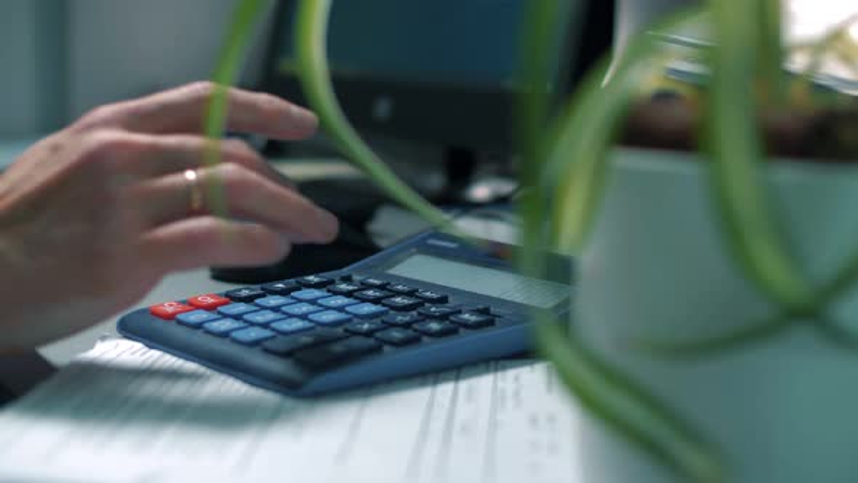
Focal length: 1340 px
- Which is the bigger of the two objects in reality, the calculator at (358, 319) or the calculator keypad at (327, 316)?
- Between the calculator at (358, 319) and the calculator keypad at (327, 316), the one that would be longer end to end is the calculator.
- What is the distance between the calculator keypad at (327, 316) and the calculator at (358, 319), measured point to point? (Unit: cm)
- The actual distance between the calculator keypad at (327, 316) and the calculator at (358, 319) is close to 1.3cm.
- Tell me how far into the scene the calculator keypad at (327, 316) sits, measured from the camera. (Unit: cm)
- The calculator keypad at (327, 316) sits 55.1cm from the camera.
